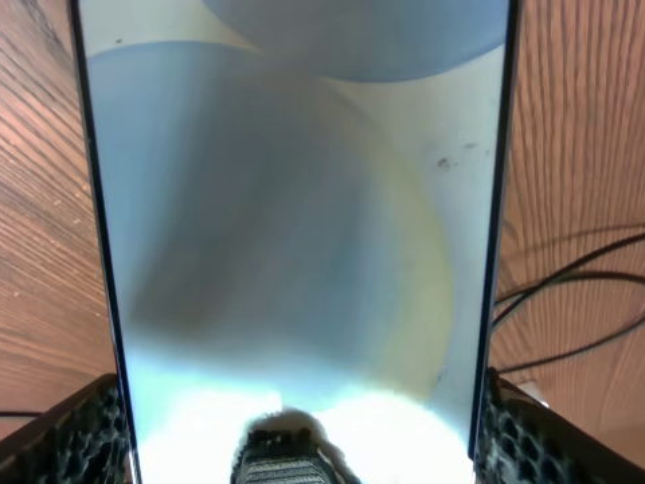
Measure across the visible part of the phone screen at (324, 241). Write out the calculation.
Physical size: about 6.8 cm
Edges: (101, 241), (495, 241)
Size in the image = 495 - 101 = 394 px
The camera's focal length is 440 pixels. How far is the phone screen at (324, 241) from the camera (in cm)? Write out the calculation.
Depth = focal length * physical size / size in the image = 440 * 6.8 / 394 = 7.6 cm
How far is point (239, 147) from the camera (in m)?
0.07
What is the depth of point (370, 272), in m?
0.08
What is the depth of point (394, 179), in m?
0.07
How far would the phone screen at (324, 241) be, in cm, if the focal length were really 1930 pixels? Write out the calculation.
Depth = focal length * physical size / size in the image = 1930 * 6.8 / 394 = 33.3 cm
